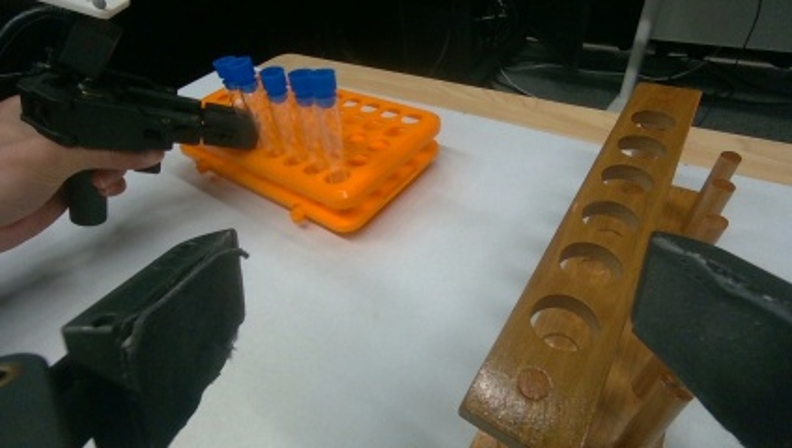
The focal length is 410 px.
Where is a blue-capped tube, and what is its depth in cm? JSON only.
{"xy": [322, 77], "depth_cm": 23.3}
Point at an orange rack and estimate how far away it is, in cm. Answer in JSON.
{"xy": [391, 148], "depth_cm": 30.1}
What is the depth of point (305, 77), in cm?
24.3
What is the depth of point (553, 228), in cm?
28.9
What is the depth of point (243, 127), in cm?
30.3
